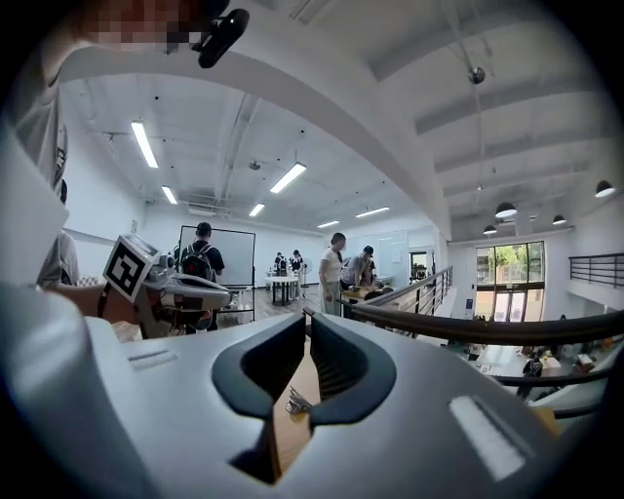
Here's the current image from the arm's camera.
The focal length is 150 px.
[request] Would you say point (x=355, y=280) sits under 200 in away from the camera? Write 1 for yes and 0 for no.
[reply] 1
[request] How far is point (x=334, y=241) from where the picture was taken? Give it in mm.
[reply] Roughly 2134 mm
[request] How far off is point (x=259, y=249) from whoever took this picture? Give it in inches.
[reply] Roughly 227.0 in
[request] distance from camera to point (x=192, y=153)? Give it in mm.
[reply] Roughly 2410 mm
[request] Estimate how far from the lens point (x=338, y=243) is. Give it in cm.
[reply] Roughly 211.3 cm
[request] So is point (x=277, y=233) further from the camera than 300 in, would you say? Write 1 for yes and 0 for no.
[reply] 0
